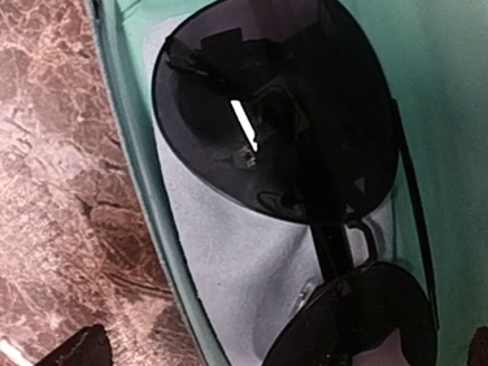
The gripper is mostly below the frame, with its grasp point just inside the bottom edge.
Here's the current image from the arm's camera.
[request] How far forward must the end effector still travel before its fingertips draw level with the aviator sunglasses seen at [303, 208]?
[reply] ~0.025 metres
